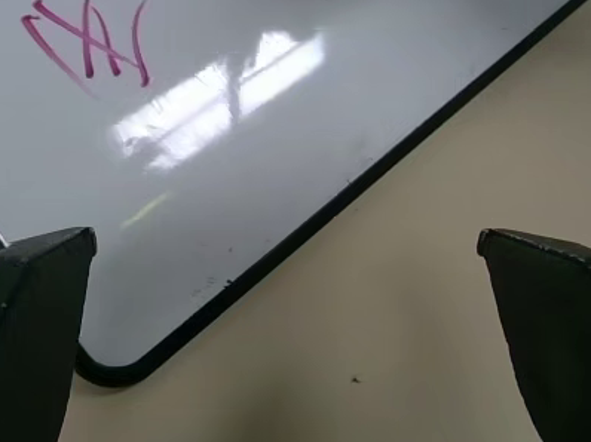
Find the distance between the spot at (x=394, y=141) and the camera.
It's roughly 0.187 m from the lens.
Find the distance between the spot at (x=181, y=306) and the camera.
It's roughly 0.153 m from the lens.
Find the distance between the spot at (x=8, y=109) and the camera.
It's roughly 0.143 m from the lens.
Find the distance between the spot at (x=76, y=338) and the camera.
It's roughly 0.095 m from the lens.
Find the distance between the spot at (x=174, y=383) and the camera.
It's roughly 0.149 m from the lens.
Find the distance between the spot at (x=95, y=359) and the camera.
It's roughly 0.143 m from the lens.
